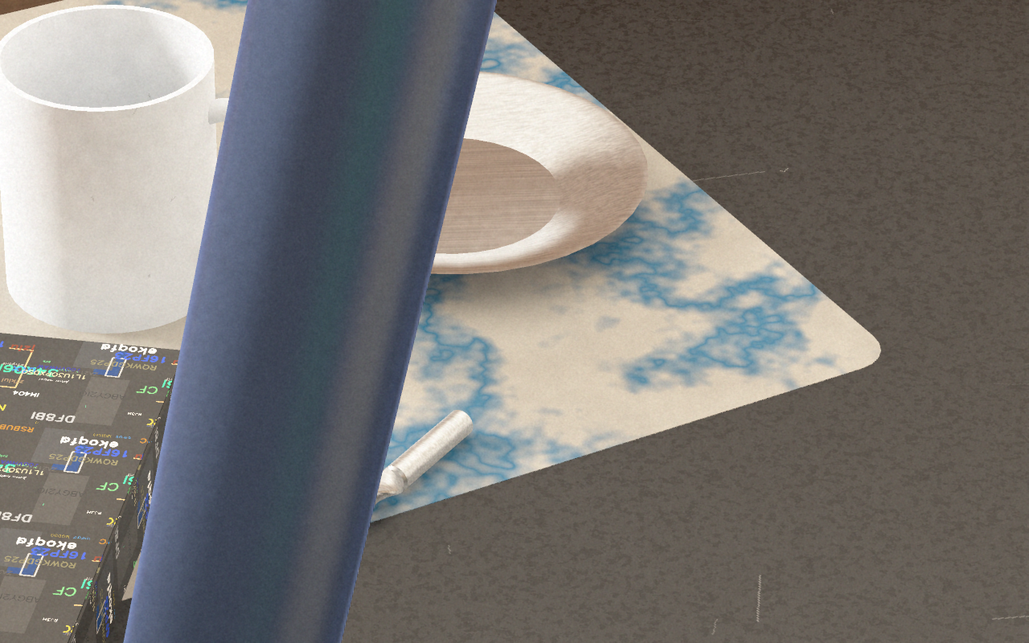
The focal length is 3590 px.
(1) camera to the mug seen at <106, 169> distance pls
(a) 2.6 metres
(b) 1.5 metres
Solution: b
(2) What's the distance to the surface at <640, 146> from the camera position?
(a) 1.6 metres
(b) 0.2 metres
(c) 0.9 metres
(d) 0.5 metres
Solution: a
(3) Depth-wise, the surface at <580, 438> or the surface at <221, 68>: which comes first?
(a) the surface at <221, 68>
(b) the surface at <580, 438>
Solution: b
